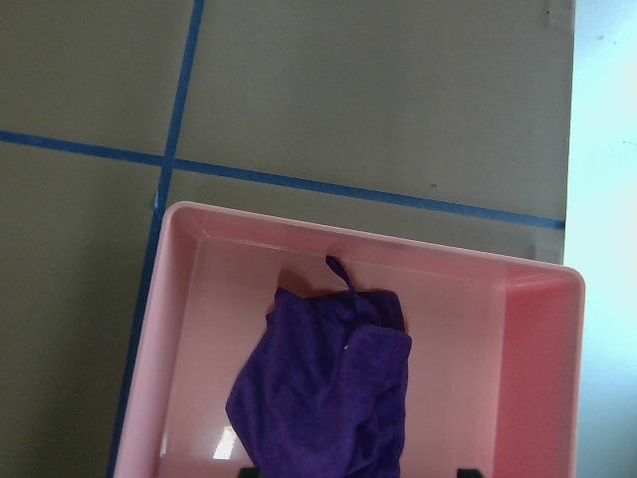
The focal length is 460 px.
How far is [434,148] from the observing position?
46.6cm

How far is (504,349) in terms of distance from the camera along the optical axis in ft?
1.446

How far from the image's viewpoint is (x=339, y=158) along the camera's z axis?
1.490 feet

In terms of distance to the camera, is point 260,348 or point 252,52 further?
point 252,52

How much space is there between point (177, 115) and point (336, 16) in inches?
7.55

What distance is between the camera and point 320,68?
464 millimetres

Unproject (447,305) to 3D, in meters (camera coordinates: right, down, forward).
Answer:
(0.123, 0.065, 0.444)

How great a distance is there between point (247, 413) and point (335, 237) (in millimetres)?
178

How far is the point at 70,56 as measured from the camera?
43.7 centimetres

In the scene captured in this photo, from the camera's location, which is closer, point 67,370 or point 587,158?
point 67,370

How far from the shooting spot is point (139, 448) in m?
0.342

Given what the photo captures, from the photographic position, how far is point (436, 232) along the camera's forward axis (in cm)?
45.5

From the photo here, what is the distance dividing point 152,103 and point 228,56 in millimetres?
87

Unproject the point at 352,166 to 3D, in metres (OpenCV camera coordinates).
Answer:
(0.033, -0.070, 0.454)

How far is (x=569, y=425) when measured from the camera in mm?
351

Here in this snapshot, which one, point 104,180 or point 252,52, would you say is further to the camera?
point 252,52

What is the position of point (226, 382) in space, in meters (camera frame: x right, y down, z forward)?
(-0.084, 0.131, 0.415)

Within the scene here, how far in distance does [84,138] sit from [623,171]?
21.45 inches

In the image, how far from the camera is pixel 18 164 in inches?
16.50

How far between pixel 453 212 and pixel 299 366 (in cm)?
21.2

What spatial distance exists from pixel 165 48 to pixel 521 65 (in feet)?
1.202
